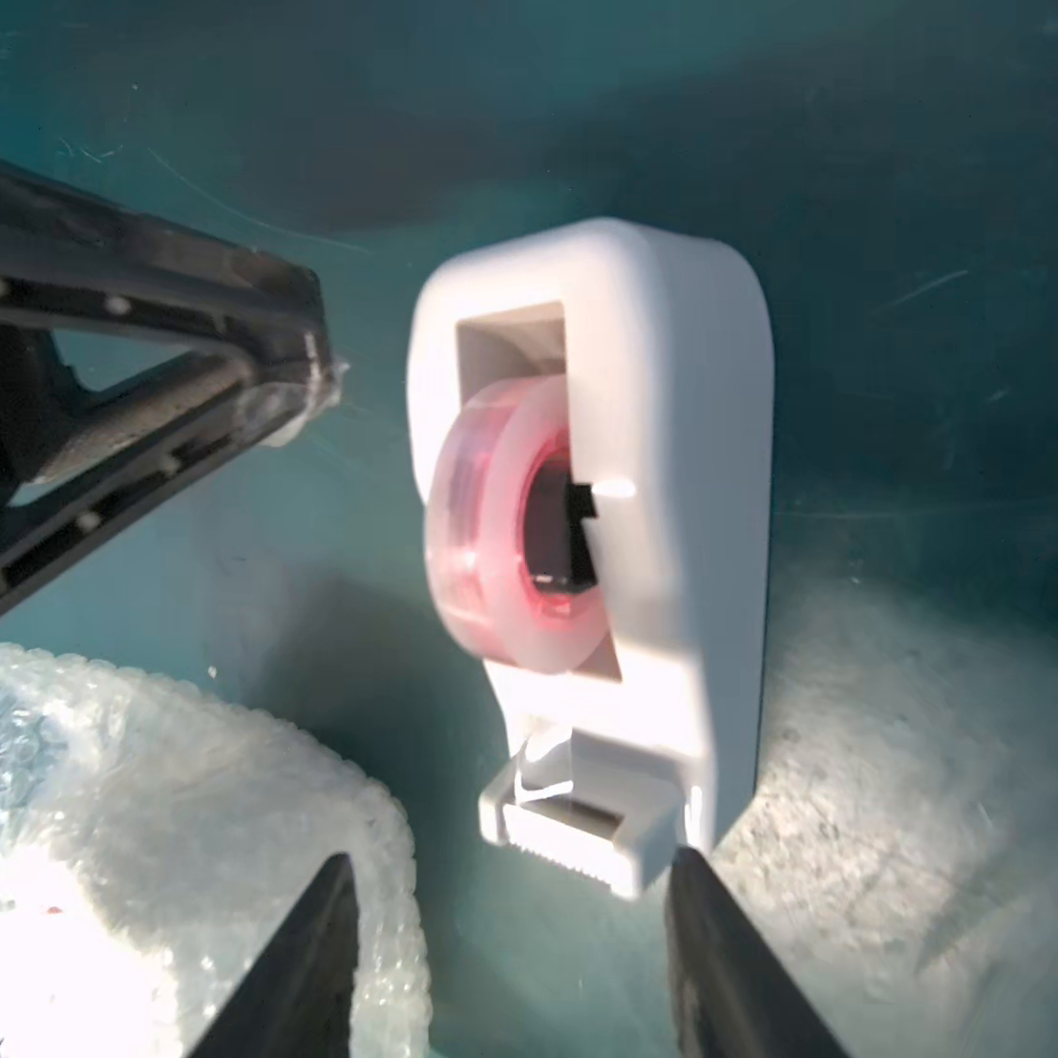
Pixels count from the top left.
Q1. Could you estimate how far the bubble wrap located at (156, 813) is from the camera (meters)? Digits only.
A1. 0.19

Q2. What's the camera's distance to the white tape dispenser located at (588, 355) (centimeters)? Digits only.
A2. 10

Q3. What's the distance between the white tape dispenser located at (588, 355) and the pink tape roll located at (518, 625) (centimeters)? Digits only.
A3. 4

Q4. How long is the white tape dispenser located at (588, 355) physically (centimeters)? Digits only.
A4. 11

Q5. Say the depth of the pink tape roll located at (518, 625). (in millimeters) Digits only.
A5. 108

